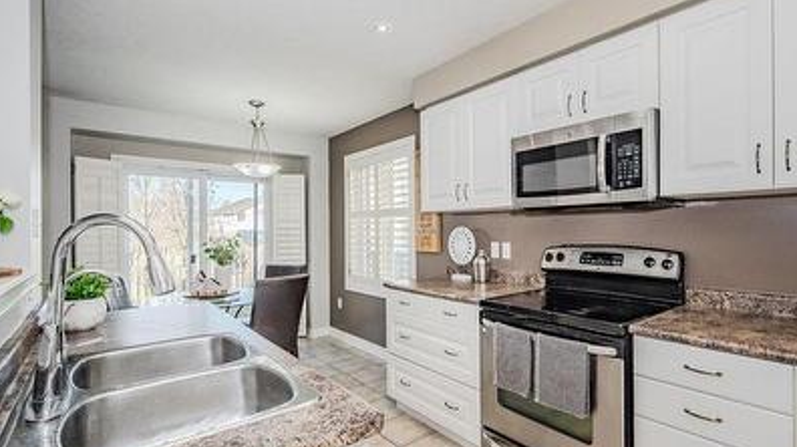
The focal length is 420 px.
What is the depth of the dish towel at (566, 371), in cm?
178.2
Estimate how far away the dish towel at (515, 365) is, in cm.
199.0
